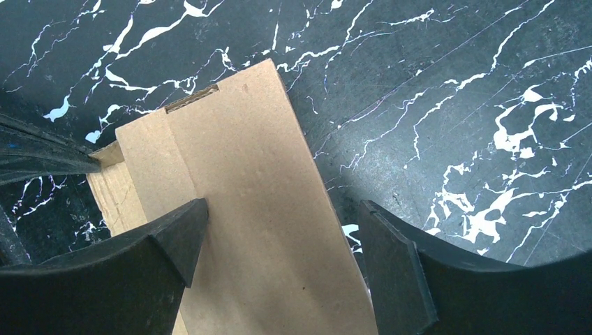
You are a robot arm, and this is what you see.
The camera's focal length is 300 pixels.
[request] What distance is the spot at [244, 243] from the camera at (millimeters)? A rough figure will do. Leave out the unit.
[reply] 145
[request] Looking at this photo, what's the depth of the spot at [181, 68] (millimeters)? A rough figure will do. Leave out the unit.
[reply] 208
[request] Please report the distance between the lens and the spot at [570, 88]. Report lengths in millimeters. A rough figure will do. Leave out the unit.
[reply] 175
